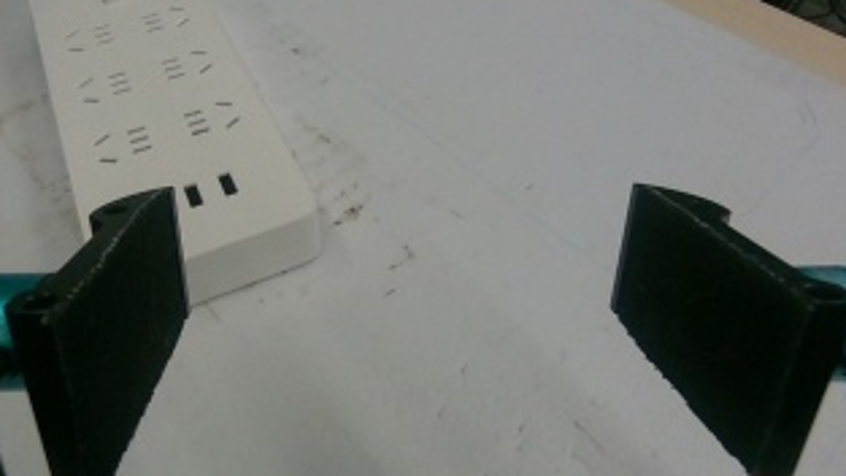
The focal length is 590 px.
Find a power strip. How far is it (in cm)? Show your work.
Location: (166, 120)
Edges: (69, 164), (257, 95)
Size in pixels = √((257 − 69)² + (164 − 95)²) = 200 px
Actual size ≈ 8.4 cm
Depth = focal length × actual size ÷ size in pixels = 590 × 8.4 ÷ 200 = 24.8 cm
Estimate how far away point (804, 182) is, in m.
0.273
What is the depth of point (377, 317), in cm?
23.0
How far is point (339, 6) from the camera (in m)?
0.362
